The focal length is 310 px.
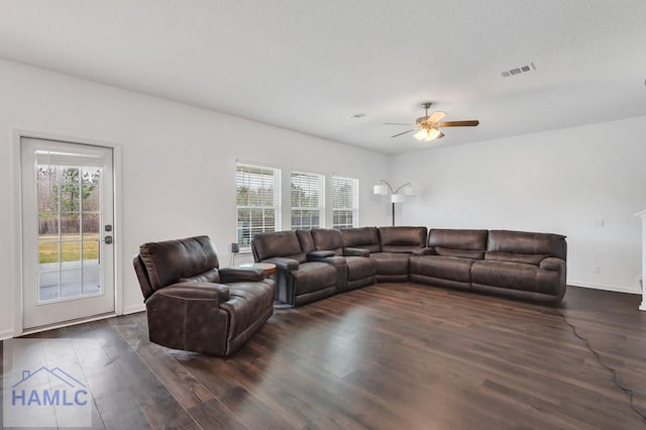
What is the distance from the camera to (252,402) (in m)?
2.06

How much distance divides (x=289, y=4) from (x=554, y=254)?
514cm

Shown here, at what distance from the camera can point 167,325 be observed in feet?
9.00

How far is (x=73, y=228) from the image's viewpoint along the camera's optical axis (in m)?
3.54

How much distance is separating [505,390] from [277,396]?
63.9 inches

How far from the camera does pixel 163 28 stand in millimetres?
2562

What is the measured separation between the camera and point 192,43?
2.79 m

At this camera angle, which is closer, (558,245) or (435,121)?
(435,121)

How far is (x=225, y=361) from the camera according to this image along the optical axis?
2.63m

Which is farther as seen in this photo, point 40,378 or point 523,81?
point 523,81

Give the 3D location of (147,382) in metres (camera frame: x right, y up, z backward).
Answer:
(-1.32, -1.26, -2.31)

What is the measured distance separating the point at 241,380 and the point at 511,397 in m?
1.93

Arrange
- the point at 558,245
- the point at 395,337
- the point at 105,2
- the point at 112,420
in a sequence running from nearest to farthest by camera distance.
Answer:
the point at 112,420 → the point at 105,2 → the point at 395,337 → the point at 558,245

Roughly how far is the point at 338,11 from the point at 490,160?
531 centimetres

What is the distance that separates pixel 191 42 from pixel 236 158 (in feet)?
7.54

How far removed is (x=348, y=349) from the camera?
9.34 feet

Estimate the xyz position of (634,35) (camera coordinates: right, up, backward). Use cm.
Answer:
(262, 151, -258)

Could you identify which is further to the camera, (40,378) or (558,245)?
(558,245)

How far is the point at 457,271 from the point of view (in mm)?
5078

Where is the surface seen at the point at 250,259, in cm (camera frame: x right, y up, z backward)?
(-122, -76, -520)

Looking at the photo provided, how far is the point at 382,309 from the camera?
4.05 m

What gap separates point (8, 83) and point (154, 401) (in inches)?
136

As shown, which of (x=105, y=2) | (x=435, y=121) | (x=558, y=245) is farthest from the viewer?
(x=558, y=245)
